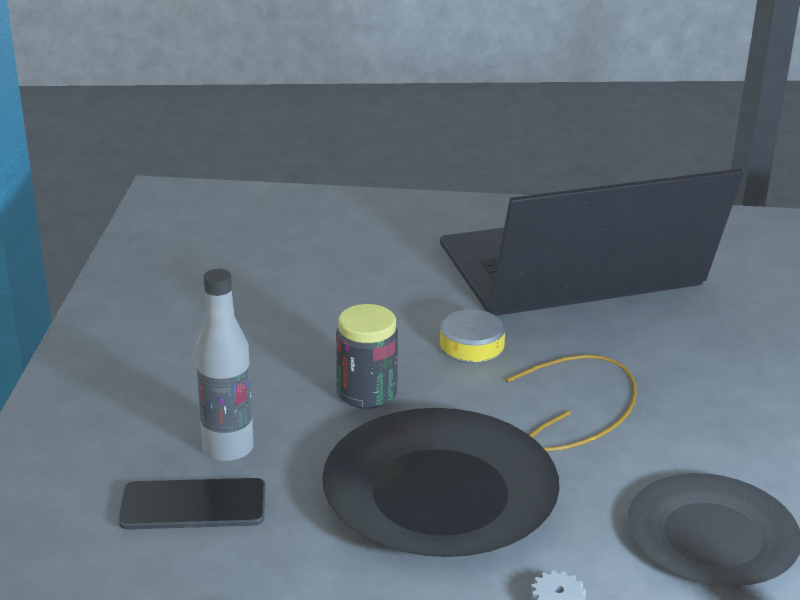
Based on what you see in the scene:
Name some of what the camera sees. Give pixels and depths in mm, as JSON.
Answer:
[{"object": "plate", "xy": [714, 529], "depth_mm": 1470}]

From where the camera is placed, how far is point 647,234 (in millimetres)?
1819

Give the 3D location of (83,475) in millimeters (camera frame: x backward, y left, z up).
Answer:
(-1540, 361, -200)

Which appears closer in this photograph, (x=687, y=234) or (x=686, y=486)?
(x=686, y=486)

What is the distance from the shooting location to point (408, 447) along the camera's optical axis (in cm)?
158.4

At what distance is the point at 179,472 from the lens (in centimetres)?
154.7

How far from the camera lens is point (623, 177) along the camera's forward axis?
429.1cm

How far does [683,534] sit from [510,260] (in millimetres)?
469

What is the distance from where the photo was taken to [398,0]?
15.690 ft

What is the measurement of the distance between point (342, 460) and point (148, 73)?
3.575 meters

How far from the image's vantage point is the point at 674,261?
1.876m

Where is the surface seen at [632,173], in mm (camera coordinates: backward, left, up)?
(-4317, -744, 405)

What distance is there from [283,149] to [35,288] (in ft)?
6.696

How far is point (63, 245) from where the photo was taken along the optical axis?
3.852 m

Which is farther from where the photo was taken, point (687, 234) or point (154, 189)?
point (154, 189)

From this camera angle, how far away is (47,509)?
4.882ft

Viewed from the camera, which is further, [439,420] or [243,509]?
[439,420]

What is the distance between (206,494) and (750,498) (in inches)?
23.87
